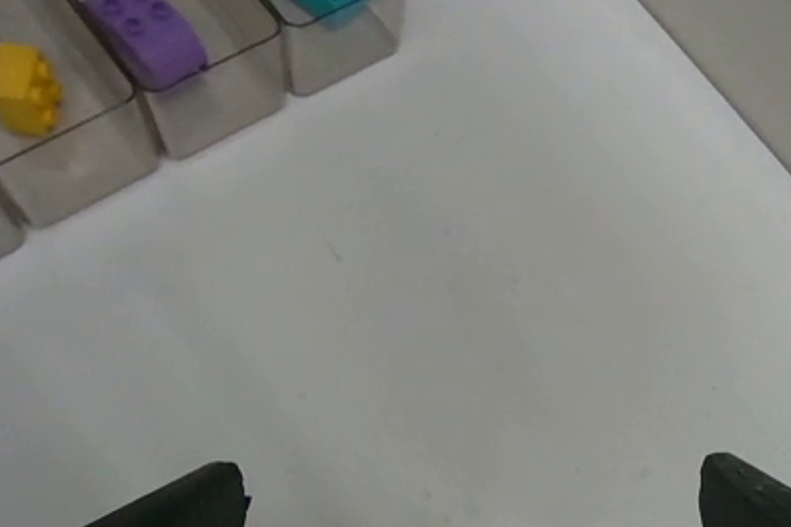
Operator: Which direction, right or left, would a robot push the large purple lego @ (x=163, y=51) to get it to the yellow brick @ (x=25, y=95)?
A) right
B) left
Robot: B) left
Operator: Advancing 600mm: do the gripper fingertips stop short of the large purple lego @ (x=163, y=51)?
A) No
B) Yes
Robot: A) No
